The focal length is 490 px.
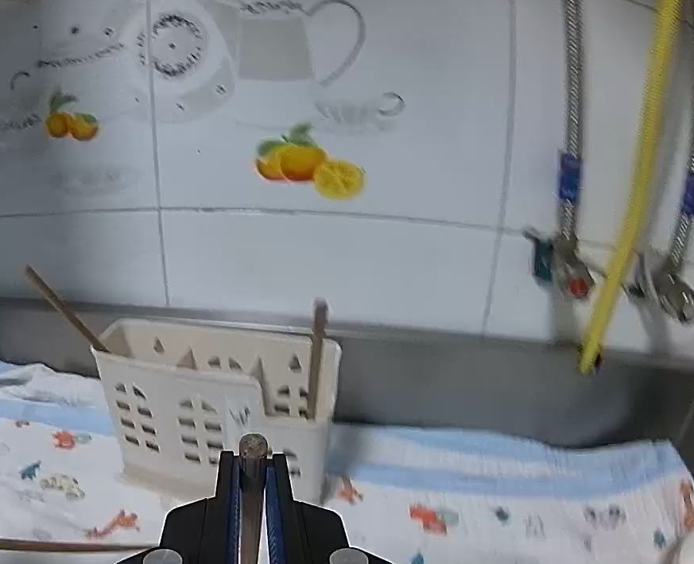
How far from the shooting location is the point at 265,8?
38.6cm

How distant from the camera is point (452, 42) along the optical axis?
0.391m

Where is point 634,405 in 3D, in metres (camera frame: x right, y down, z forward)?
(0.339, 0.125, 0.482)

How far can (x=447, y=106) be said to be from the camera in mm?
413

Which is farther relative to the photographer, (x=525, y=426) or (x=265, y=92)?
(x=525, y=426)

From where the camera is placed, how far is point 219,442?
14.03 inches

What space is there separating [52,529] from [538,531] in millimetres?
434

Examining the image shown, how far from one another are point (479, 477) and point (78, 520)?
381 mm

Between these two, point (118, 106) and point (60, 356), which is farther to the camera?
point (60, 356)

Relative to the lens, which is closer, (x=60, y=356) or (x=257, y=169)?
(x=257, y=169)

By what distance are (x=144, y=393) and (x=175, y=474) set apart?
0.285 ft

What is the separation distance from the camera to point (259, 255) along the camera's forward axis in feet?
1.549

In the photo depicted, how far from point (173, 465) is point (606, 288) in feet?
1.464

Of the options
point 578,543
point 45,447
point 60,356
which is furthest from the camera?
point 60,356

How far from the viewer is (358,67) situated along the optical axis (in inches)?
15.92

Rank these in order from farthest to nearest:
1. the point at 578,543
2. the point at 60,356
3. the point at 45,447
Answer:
the point at 60,356 → the point at 45,447 → the point at 578,543

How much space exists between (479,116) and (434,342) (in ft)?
0.712

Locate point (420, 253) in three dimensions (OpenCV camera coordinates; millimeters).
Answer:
(70, -27, 464)

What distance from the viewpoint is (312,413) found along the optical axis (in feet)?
1.129

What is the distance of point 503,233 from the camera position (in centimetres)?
45.1

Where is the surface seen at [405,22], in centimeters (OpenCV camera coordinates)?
(6.1, -22.7, 38.7)

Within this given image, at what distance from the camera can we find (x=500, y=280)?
0.468 meters

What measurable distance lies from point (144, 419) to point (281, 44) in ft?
1.134
